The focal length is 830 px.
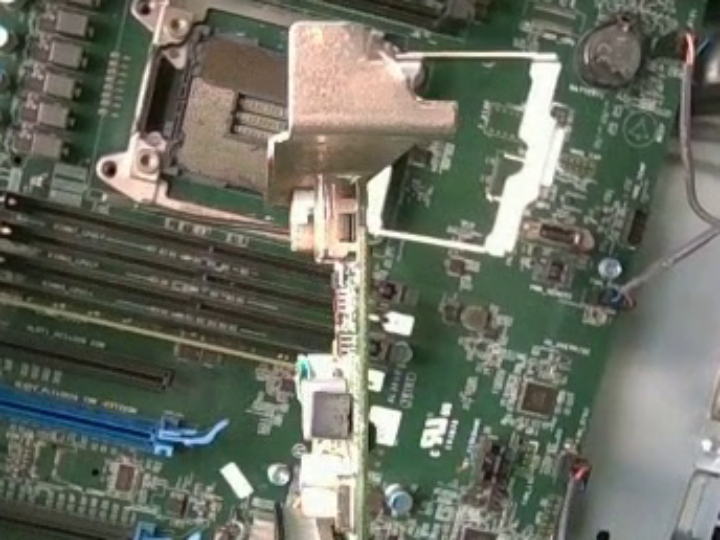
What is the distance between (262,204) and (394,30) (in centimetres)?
7.5

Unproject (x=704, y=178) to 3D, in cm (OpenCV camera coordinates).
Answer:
(13.1, -3.4, 33.5)

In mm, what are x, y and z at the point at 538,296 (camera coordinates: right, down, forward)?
(64, 10, 310)

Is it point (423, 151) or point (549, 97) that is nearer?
point (549, 97)

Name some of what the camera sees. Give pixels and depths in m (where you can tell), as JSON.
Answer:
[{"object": "gpu", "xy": [323, 465]}, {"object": "motherboard", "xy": [526, 400], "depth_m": 0.309}]

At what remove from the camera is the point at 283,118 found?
29.9 centimetres

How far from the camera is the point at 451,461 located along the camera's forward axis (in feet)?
1.000

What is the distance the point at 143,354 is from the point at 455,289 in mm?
115

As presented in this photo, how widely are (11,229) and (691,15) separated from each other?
25.1 centimetres

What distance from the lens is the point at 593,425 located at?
0.331 m

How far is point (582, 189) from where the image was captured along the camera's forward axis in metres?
0.311

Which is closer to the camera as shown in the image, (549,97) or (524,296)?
(549,97)

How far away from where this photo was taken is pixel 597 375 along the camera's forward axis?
31.3cm

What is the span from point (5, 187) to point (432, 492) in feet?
0.621

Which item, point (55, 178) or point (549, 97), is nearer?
point (549, 97)

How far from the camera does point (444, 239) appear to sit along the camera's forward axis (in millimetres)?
277

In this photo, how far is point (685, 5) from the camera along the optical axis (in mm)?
316

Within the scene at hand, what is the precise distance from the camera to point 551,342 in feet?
1.018
